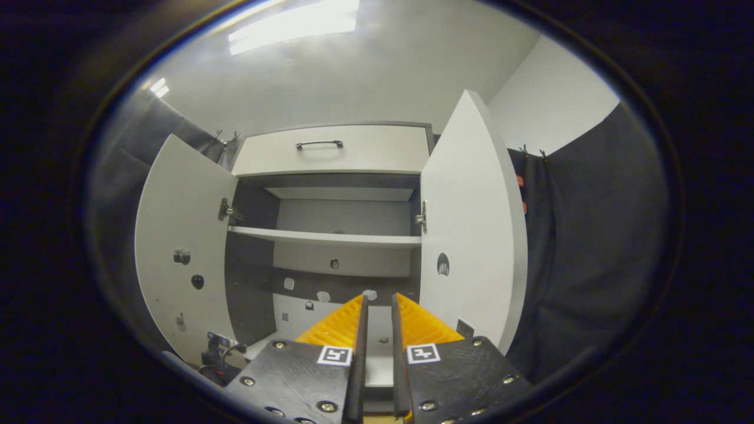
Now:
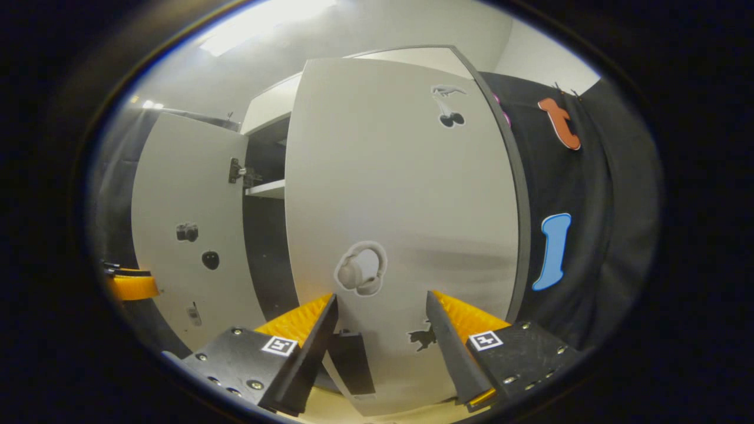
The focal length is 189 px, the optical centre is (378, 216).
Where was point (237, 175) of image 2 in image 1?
[225, 213]
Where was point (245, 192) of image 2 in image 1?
[229, 228]
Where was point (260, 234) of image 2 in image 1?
[235, 264]
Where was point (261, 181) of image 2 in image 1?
[242, 221]
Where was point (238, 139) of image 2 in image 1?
[230, 179]
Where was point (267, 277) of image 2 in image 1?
[236, 301]
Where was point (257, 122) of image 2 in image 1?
[248, 167]
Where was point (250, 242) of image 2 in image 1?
[227, 271]
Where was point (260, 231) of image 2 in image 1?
[235, 262]
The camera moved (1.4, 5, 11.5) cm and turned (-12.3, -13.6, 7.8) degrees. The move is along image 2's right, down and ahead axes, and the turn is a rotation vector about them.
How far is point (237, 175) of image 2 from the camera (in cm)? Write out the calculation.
Same point in image 1: (225, 213)
Lens distortion: too large to triangulate
Estimated depth: about 31.1 cm
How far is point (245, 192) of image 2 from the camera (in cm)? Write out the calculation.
Same point in image 1: (229, 228)
Lens distortion: too large to triangulate
Estimated depth: about 34.3 cm
